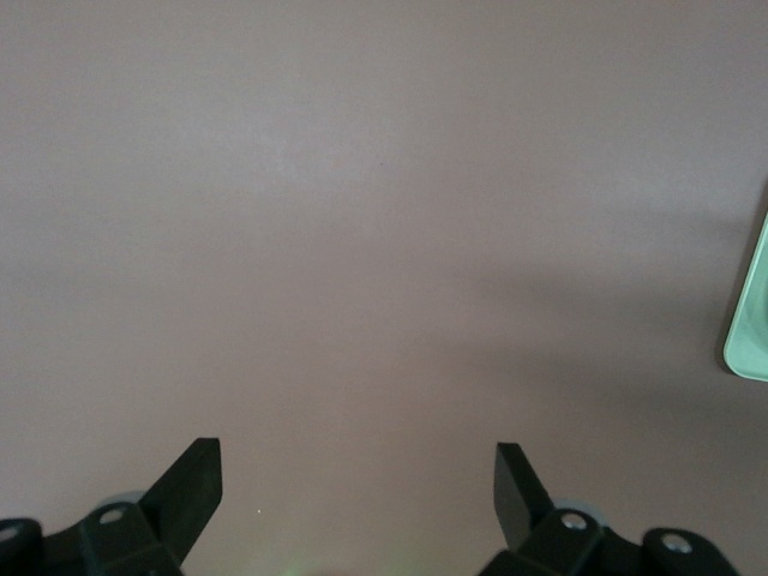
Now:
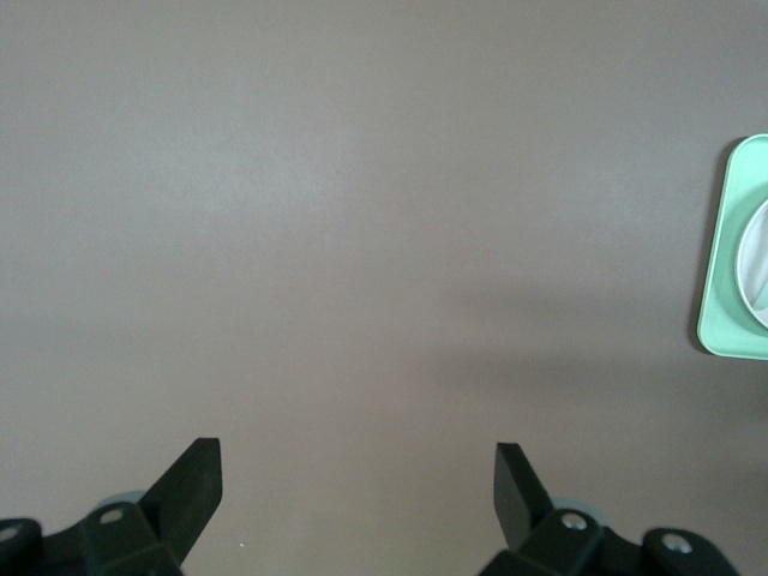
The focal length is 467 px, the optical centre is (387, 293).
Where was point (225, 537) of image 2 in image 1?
[244, 502]
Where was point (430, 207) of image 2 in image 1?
[469, 205]
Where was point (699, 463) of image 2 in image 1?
[709, 478]
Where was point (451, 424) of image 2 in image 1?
[470, 417]
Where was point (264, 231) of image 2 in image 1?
[305, 215]
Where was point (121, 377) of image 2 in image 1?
[158, 344]
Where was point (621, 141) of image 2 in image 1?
[668, 154]
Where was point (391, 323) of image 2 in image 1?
[421, 315]
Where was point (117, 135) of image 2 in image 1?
[170, 110]
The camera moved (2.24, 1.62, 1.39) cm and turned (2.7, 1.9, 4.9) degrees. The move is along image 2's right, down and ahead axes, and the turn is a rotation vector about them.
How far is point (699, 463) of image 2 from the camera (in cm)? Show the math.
Match in image 1: (709, 478)
Lens distortion: small
With the camera's turn undone = (709, 478) rotated by (-2.7, -1.9, -4.9) degrees = (708, 472)
Parallax in x = 708 − 699 = 9 px, too small to triangulate
Depth by eye ≈ 60.0 cm
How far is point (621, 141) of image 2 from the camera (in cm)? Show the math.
Match in image 1: (668, 154)
Lens distortion: small
With the camera's turn undone = (668, 154) rotated by (-2.7, -1.9, -4.9) degrees = (632, 158)
Parallax in y = 158 − 141 = 17 px
Pixels from centre = 158 − 293 = -135 px
Depth = (focal length × move down − pixels from centre × move ahead) / parallax = (467 × 1.62 − (-135) × 1.39) / 17 = (756.54 − (-187.65)) / 17 = 944.19 / 17 = 55.5 cm
